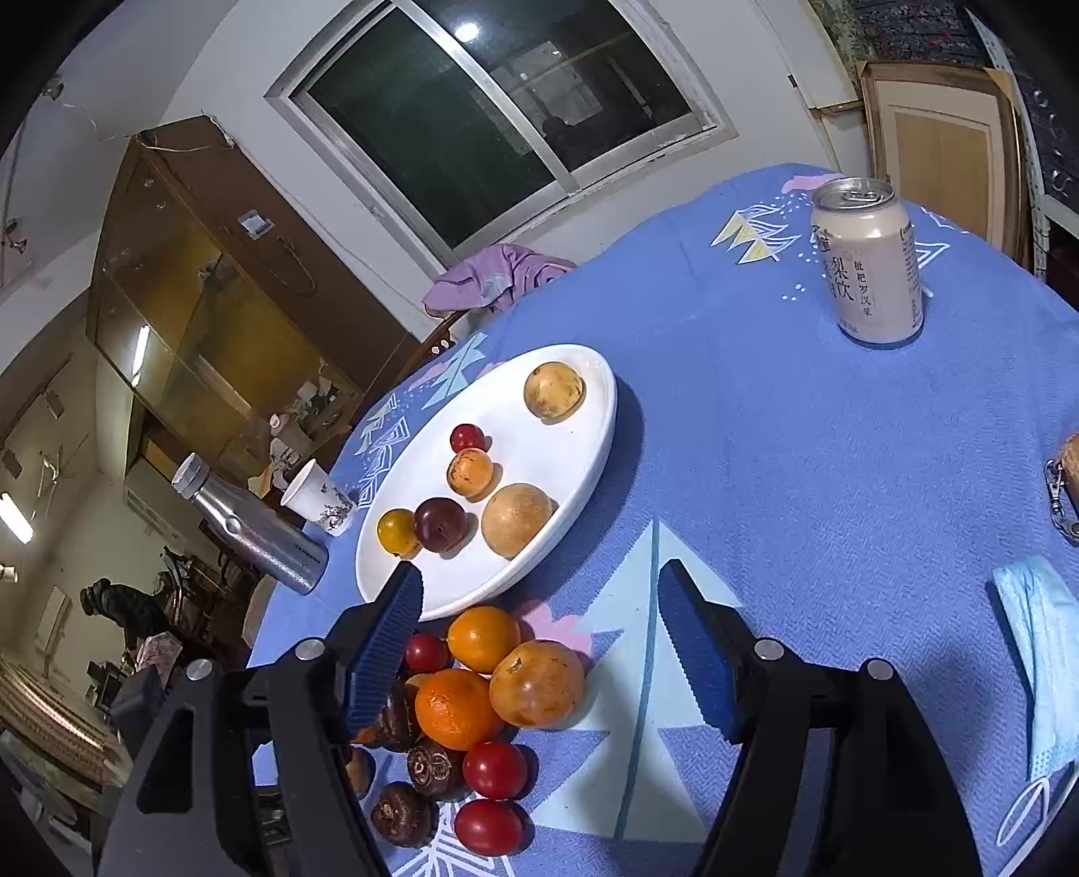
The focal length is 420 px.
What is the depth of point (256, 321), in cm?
112.9
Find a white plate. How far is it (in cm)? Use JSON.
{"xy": [560, 458], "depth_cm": 29.0}
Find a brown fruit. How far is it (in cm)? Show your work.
Location: (518, 510)
Edge pixels: (487, 544), (538, 488)
Size in pixels = sqrt((538 - 487)^2 + (544 - 488)^2) = 76 px
Actual size ≈ 4.4 cm
Depth = focal length * actual size / size in pixels = 420 * 4.4 / 76 = 24.3 cm
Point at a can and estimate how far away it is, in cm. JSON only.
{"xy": [863, 227], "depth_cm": 13.7}
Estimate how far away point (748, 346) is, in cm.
25.5
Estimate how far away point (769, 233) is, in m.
0.316
